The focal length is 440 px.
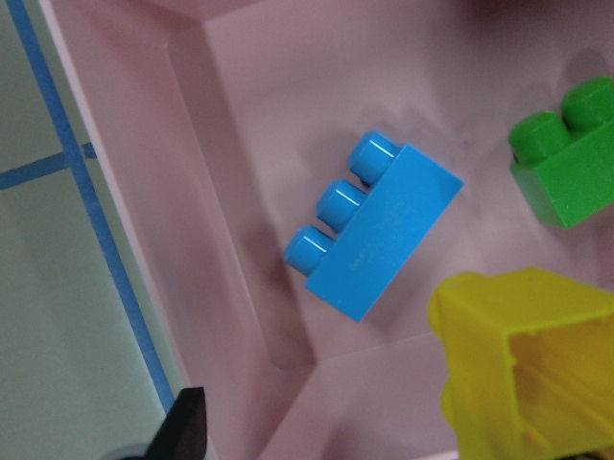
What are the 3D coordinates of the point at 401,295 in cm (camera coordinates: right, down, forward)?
(5.8, 4.0, 28.0)

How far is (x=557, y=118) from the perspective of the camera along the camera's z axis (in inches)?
9.13

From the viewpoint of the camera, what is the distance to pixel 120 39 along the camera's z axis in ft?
0.683

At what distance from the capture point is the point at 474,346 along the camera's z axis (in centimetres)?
13.9

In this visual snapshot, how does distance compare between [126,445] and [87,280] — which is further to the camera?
[126,445]

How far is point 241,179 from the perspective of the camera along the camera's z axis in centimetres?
27.2

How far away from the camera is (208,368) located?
8.04 inches

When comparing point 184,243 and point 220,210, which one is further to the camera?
point 220,210

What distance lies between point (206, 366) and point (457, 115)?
7.60 inches

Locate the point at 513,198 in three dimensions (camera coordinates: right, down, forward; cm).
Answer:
(12.2, -2.0, 26.5)

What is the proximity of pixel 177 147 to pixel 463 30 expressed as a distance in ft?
0.564

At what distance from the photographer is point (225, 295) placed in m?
0.249

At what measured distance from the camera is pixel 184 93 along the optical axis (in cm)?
26.4

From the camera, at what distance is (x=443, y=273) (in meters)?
0.276

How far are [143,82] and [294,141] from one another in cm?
8.8

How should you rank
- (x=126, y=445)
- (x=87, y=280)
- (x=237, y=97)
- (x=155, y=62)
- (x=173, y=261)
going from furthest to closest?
(x=126, y=445), (x=87, y=280), (x=237, y=97), (x=155, y=62), (x=173, y=261)

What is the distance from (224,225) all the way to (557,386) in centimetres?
19.7
